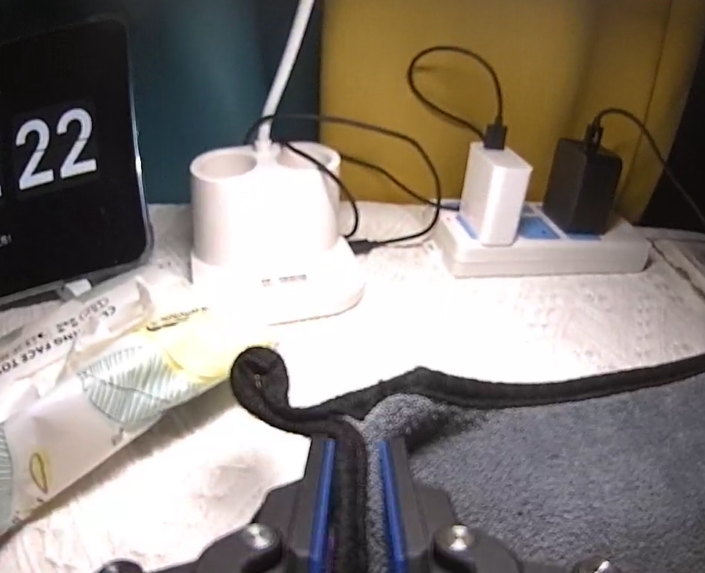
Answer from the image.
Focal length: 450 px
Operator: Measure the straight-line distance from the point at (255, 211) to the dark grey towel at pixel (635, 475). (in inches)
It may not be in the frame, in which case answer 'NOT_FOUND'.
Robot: 9.0 inches
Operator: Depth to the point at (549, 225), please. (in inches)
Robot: 12.6 inches
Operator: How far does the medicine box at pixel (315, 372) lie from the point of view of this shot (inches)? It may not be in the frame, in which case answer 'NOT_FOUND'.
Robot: NOT_FOUND
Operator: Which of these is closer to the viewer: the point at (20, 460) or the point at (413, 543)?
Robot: The point at (413, 543)
